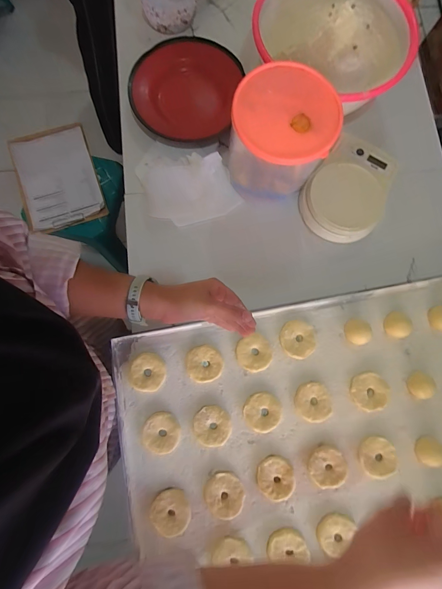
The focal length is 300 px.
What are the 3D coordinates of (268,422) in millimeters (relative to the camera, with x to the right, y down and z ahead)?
(73, 198, 471)

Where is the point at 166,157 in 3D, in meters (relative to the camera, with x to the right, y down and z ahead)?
(-0.100, -0.247, 0.529)

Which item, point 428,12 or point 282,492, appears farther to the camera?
point 428,12

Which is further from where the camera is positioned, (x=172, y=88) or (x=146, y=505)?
(x=172, y=88)

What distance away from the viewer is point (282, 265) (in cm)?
53.8

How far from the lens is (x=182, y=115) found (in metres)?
0.568

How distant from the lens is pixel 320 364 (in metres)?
0.493

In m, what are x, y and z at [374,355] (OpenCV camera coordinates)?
(0.251, 0.100, 0.503)

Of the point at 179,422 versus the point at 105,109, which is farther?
the point at 105,109

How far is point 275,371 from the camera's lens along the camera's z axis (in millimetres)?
494

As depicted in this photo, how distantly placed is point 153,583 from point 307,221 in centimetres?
51.4

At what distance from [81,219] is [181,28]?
0.545 meters

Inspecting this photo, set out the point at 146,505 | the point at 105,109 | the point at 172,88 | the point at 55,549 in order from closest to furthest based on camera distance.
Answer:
the point at 55,549 < the point at 146,505 < the point at 172,88 < the point at 105,109

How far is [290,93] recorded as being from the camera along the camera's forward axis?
1.338 ft

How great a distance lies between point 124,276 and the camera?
0.383m

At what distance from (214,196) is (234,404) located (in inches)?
13.70

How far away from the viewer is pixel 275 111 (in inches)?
16.02

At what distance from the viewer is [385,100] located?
0.536 m

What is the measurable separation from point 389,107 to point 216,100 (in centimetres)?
31.3

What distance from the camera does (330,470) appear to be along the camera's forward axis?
0.468 m

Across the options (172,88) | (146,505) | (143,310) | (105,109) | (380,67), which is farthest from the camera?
(105,109)

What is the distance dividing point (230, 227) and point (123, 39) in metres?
0.579

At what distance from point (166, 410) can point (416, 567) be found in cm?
32.8
